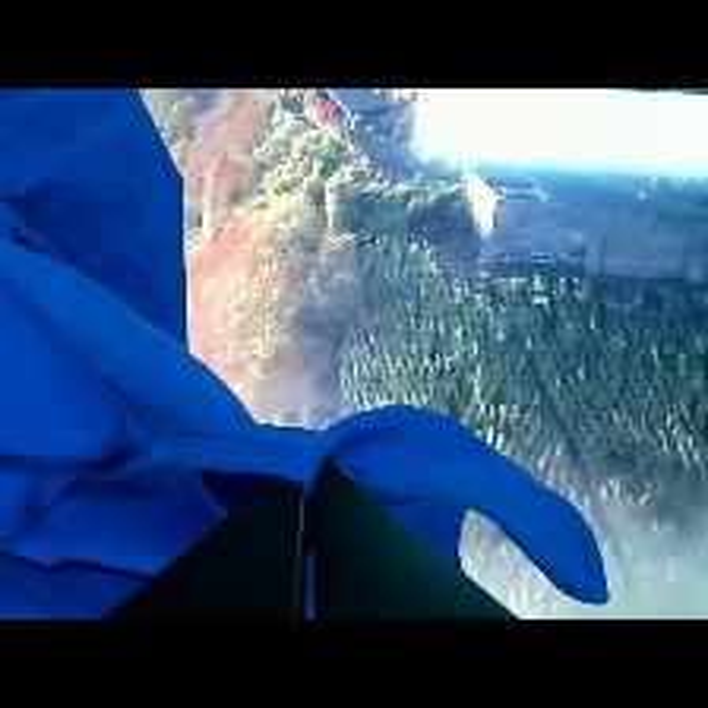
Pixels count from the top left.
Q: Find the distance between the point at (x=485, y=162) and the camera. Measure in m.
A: I'd estimate 0.398m.
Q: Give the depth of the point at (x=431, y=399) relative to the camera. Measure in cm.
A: I'd say 40.0cm.
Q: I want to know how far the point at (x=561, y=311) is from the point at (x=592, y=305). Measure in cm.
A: ~1.6cm
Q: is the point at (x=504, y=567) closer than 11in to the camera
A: no
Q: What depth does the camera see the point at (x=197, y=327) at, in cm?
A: 42.8cm.
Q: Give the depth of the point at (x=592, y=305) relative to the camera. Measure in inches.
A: Depth: 15.2in.
